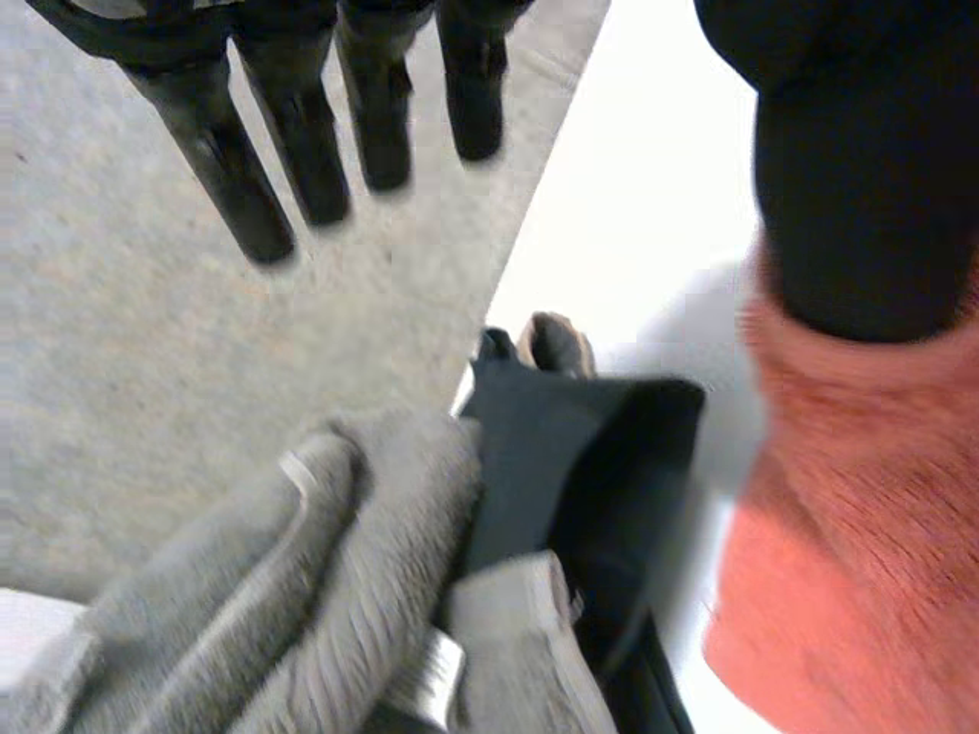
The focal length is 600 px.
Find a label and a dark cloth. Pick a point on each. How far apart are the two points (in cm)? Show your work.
Label: at (422, 688), depth: about 17.8 cm
Dark cloth: at (586, 457), depth: about 17.4 cm
Gap across the image: about 8.5 cm
Depth gap = 17.8 - 17.4 = 0.4 cm
Total distance = sqrt(gap across the image^2 + depth gap^2) = sqrt(8.5^2 + 0.4^2) = 8.5 cm
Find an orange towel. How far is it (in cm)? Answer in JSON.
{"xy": [845, 633], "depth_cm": 12.9}
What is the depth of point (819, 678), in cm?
13.1
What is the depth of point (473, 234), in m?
0.530
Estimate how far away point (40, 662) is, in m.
0.219
